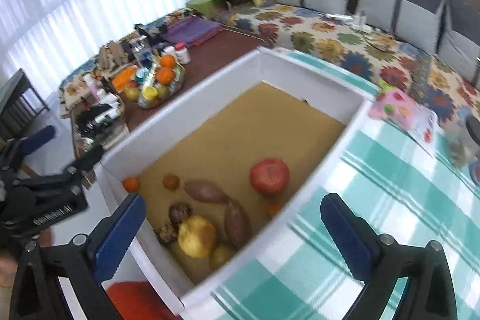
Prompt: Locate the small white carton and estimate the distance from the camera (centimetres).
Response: I can't answer that: there isn't a small white carton in the photo.

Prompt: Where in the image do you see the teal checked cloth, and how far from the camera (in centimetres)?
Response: 380,206, 30cm

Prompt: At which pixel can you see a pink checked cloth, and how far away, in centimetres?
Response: This image doesn't seem to have a pink checked cloth in it.

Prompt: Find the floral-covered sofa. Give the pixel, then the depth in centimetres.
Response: 347,38, 83cm

